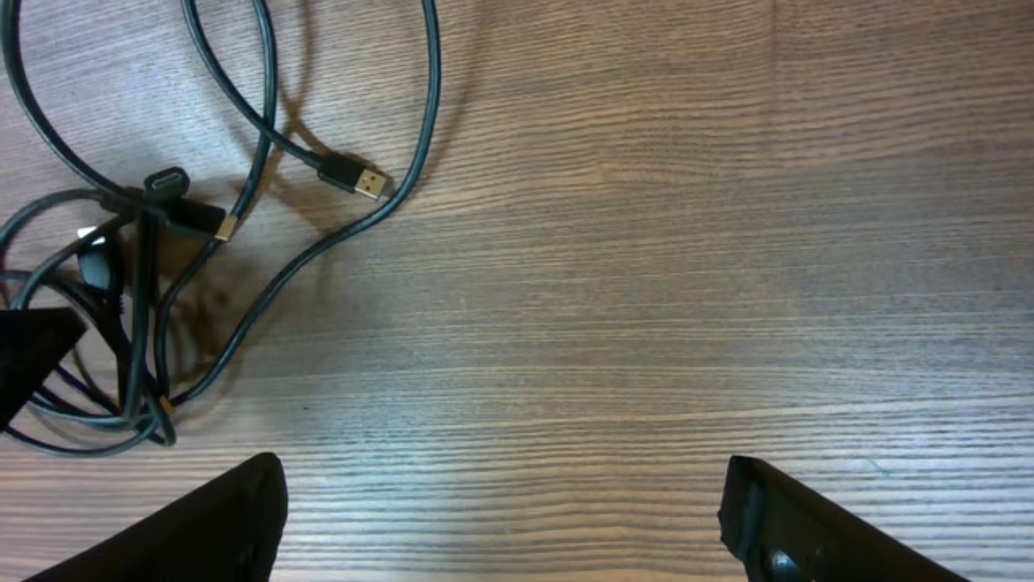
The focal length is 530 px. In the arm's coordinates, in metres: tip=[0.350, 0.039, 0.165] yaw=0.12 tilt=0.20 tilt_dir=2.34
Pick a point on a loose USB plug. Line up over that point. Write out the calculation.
Loose USB plug: pixel (369, 178)
Spot straight below the gripper: (557, 267)
Error right in the image ~ -0.097 m
Error up in the image ~ 0.043 m
Image right, in the arm's axes = (cos(yaw), sin(yaw)) = (cos(0.12), sin(0.12)) = (0.993, 0.120)
Image up, in the arm's axes = (-sin(yaw), cos(yaw)) = (-0.120, 0.993)
Move = error right * image right + error up * image up = -0.097 * (0.993, 0.120) + 0.043 * (-0.120, 0.993) = (-0.101, 0.031) m
Goal = tip + move = (0.350, 0.039) + (-0.101, 0.031) = (0.249, 0.070) m
Distance to move = sqrt((-0.101)**2 + 0.031**2) = 0.106 m
Lined up already (within 0.02 m)? 0.106 >= 0.02, so no
